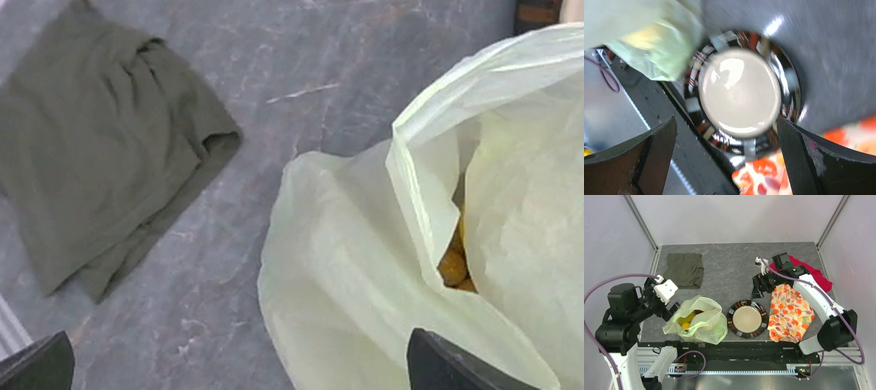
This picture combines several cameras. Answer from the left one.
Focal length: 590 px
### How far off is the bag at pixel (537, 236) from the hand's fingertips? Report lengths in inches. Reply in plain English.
The bag at pixel (537, 236) sits 7.3 inches from the gripper's fingertips.

